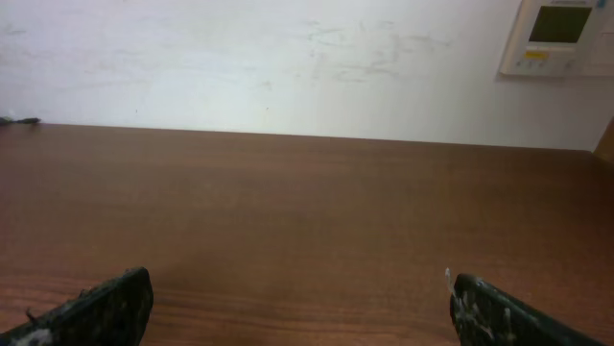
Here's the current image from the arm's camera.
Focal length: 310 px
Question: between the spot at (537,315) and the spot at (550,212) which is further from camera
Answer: spot at (550,212)

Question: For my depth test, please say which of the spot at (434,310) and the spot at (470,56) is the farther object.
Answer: spot at (470,56)

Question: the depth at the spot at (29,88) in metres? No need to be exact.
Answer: 0.60

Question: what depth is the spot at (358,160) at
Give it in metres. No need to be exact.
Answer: 0.54

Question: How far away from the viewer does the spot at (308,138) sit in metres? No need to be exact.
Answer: 0.61

